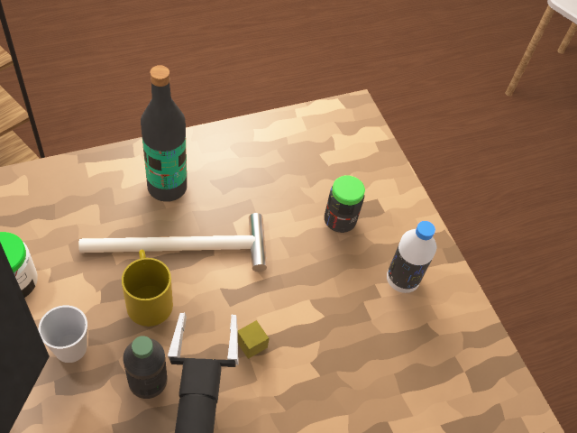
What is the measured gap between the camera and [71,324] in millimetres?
1176

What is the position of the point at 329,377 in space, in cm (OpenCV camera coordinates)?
(6.8, 26.8, 120.4)

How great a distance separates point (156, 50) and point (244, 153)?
1.493m

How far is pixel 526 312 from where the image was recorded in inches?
90.39

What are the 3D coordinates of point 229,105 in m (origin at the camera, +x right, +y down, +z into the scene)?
(-0.218, -0.411, 2.668)

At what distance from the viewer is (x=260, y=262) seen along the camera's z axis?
1.286 metres

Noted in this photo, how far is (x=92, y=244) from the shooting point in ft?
4.181

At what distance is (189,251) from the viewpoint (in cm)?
131.4

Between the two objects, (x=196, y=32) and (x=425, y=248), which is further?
(x=196, y=32)

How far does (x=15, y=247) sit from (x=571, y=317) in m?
1.776

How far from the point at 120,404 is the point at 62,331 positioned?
15.6 cm

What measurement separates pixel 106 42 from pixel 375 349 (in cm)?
197.8

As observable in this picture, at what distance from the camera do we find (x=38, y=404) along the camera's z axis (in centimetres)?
113.1

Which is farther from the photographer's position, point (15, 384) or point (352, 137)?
point (352, 137)

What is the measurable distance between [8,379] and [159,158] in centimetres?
47.0

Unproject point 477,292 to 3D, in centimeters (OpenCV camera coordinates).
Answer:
(34.6, 14.0, 132.5)

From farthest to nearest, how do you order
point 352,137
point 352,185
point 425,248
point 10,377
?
point 352,137
point 352,185
point 425,248
point 10,377

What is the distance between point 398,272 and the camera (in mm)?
1271

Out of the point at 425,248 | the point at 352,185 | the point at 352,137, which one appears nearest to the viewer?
the point at 425,248

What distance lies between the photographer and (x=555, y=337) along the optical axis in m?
2.255

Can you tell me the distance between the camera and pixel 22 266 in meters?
1.171

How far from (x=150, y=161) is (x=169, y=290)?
9.78 inches

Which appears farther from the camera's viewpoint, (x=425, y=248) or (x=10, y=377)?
(x=425, y=248)
